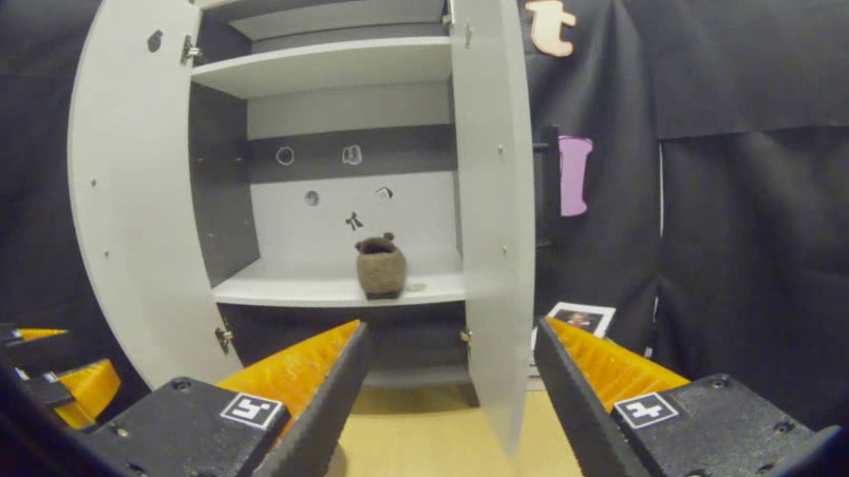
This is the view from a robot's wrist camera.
Width-wise, the shelf slipper comes in at 0.083 m.
Measured from the camera, the printed sheet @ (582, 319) is 0.766 m away.
Measured from the camera, the shelf slipper is 0.506 m away.
